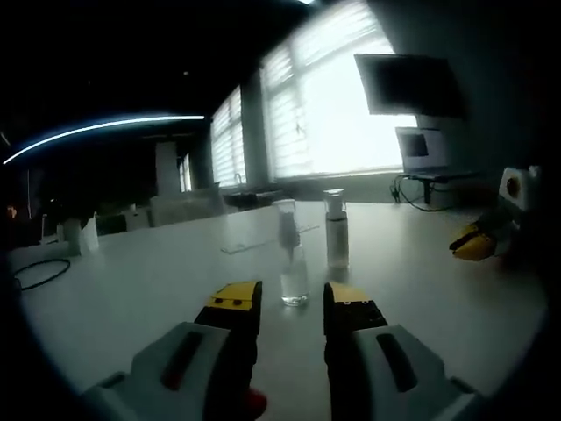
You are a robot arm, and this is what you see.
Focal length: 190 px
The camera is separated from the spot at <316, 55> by 1.433 m.
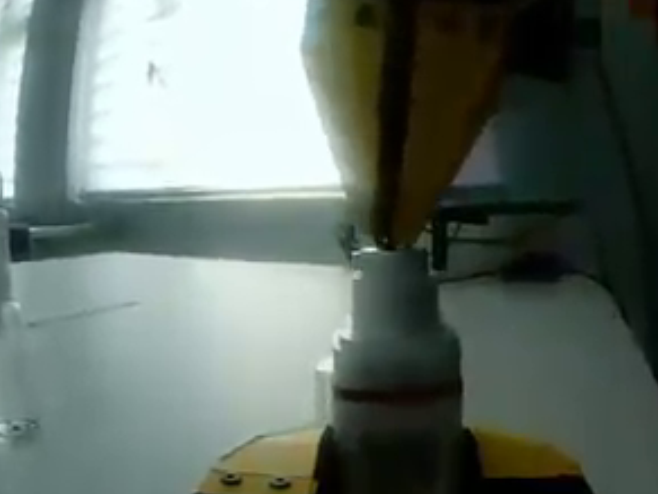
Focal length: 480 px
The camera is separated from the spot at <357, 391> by 0.094 m.
